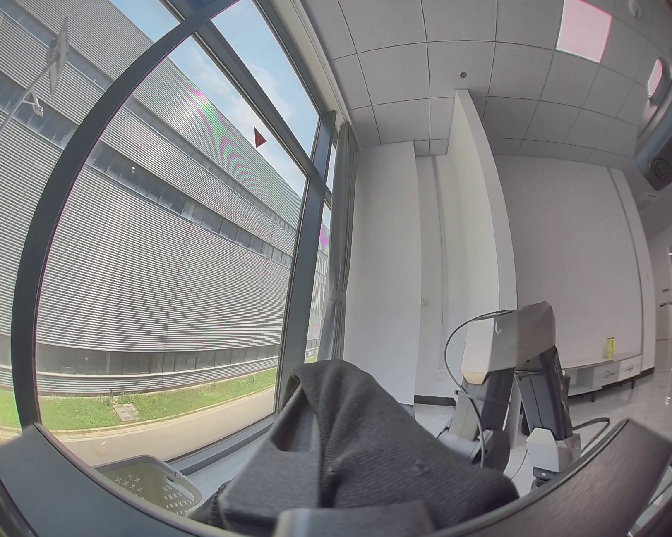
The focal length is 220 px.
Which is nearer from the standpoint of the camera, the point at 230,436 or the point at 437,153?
the point at 230,436

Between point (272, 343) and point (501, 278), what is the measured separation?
1.533 m

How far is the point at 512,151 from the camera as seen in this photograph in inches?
82.63

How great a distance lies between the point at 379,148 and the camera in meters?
2.329

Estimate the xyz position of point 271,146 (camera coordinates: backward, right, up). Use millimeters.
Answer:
(-1277, -432, 819)

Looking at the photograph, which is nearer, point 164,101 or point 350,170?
point 164,101

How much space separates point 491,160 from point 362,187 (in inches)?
52.19

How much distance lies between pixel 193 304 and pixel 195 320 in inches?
3.04

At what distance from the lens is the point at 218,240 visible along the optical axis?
96.8cm

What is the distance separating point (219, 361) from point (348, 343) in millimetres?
1274

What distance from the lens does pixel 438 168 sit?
2.338 metres

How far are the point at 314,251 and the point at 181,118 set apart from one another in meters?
1.181

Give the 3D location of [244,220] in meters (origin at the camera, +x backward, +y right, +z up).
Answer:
(-1.125, -0.508, 0.265)

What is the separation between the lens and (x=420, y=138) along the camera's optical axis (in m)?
2.184

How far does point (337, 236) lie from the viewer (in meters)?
1.837

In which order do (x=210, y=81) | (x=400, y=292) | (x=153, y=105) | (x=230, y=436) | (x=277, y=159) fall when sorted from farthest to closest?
(x=400, y=292)
(x=277, y=159)
(x=230, y=436)
(x=210, y=81)
(x=153, y=105)

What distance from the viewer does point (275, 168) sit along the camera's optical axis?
1.349 meters

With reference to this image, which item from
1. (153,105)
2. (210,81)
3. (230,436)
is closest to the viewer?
(153,105)

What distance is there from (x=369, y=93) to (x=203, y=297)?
2.235 meters

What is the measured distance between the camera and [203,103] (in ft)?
2.465

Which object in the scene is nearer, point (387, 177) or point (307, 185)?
point (307, 185)

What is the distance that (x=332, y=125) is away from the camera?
6.331 ft

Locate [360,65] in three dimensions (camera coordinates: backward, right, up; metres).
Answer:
(-1.427, 0.234, 1.784)
